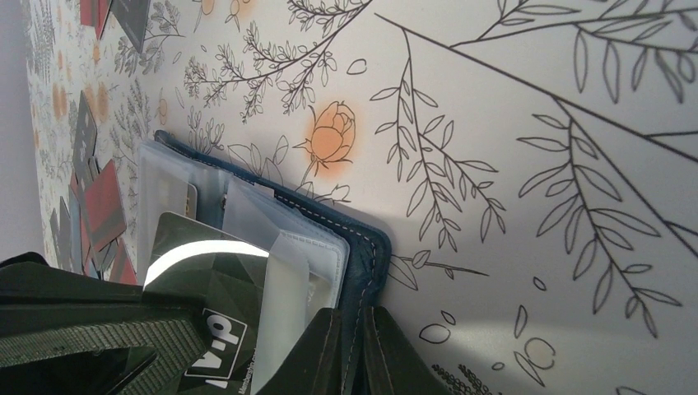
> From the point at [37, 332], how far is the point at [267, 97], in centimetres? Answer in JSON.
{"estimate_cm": 9.6}
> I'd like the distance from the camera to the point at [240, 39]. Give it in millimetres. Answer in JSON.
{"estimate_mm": 131}
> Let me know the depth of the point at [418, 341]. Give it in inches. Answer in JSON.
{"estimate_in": 3.5}
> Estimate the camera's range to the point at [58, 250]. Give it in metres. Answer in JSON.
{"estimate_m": 0.459}
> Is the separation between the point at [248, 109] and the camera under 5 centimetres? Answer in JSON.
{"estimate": false}
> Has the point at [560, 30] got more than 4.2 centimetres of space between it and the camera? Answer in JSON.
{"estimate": true}
